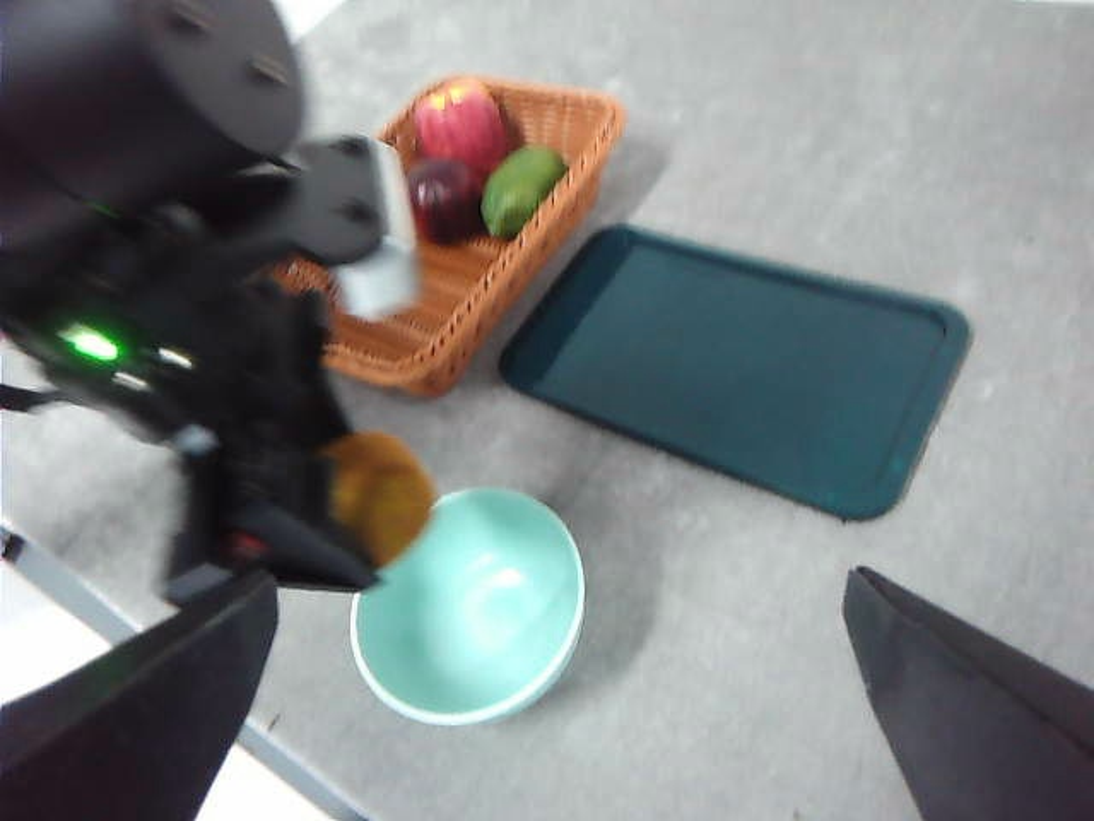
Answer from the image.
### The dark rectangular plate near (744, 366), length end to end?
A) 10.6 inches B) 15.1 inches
A) 10.6 inches

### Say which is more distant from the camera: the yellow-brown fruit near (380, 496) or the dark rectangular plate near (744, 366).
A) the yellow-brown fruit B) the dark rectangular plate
B) the dark rectangular plate

